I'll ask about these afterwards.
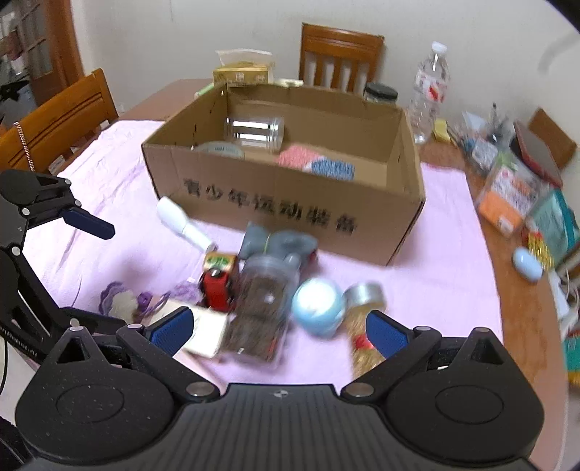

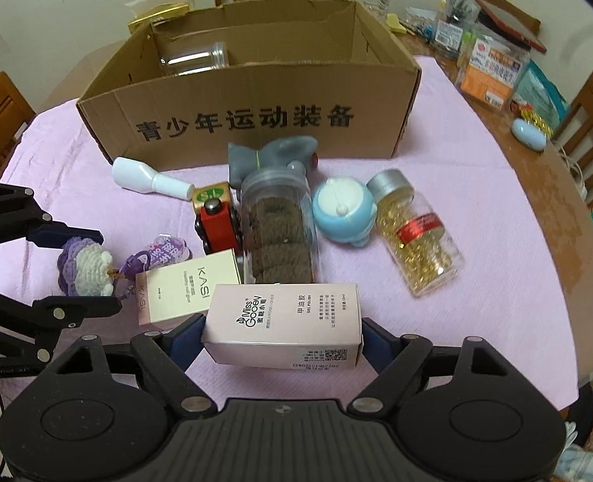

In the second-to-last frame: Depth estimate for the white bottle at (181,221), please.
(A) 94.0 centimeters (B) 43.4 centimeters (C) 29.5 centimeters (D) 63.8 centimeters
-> (C) 29.5 centimeters
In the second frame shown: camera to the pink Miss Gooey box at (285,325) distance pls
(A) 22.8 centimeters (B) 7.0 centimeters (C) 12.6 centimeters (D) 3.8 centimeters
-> (C) 12.6 centimeters
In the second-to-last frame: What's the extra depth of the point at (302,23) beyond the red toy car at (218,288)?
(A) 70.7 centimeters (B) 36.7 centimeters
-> (A) 70.7 centimeters
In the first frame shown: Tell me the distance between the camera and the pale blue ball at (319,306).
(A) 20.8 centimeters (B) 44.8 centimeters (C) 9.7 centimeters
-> (A) 20.8 centimeters
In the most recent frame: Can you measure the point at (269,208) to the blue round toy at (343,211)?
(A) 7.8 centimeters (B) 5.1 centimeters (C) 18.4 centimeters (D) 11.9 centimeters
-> (B) 5.1 centimeters
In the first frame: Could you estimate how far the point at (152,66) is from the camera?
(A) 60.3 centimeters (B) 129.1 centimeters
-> (B) 129.1 centimeters
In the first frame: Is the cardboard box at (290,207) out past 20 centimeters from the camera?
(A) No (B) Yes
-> (B) Yes
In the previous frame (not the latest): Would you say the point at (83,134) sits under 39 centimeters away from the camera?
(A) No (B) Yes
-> (A) No
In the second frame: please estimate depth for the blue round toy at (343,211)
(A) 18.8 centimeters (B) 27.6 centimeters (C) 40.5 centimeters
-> (A) 18.8 centimeters
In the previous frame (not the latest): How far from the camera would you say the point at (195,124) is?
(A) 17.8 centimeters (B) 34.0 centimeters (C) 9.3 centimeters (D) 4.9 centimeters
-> (B) 34.0 centimeters
